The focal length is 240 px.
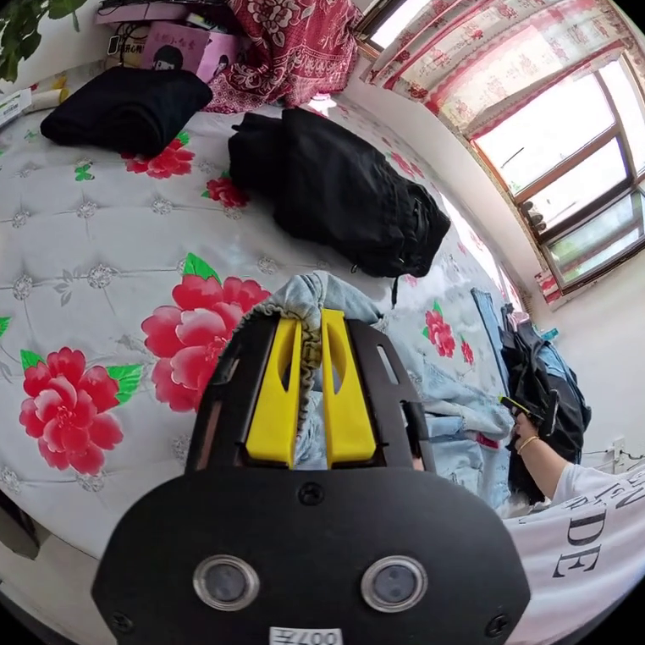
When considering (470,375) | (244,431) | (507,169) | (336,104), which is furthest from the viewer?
(507,169)

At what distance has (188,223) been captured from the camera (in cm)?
31.7

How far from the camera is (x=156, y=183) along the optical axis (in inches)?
11.81

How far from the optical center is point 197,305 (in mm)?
289

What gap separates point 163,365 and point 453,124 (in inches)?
77.20

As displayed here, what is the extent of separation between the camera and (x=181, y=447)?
22.1cm

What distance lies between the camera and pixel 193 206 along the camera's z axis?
1.083 ft

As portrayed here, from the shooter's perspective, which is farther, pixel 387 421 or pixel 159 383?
pixel 159 383

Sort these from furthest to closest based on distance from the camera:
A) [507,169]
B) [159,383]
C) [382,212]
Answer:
[507,169]
[382,212]
[159,383]

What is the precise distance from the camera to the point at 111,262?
9.16 inches

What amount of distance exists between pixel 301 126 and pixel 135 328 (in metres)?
0.43

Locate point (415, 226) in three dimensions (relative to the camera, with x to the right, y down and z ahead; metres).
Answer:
(0.193, -0.196, 0.448)

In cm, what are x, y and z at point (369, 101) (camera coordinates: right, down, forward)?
(32.0, -143.0, 112.0)

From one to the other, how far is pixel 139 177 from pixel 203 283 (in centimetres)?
24.2

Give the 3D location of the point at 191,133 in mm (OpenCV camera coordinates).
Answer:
(-293, -420, 379)

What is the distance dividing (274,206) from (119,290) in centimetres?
31.8

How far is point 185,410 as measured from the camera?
0.24 m

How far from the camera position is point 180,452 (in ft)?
0.71

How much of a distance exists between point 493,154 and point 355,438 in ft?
7.52

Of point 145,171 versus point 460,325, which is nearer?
point 145,171

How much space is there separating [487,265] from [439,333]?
3.875 feet

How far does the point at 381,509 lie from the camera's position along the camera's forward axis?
0.149ft

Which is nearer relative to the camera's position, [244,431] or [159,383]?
[244,431]
